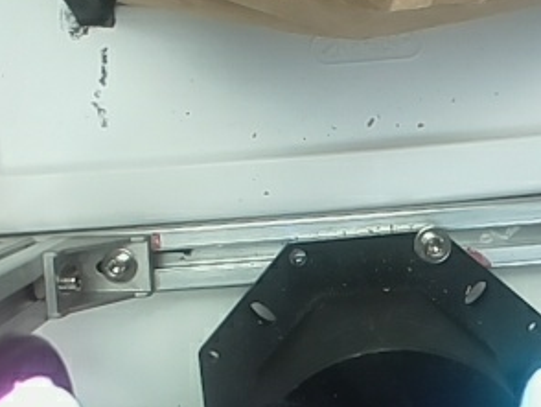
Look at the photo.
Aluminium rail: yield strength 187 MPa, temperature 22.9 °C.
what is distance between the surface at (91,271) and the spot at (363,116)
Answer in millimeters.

Approx. 142 mm.

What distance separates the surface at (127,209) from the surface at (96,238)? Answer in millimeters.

Approx. 19 mm.

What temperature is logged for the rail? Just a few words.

22.9 °C

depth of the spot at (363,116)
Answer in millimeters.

Approx. 273 mm.

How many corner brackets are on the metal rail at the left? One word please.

One

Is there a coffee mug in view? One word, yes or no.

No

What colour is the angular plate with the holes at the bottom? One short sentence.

The plate is black.

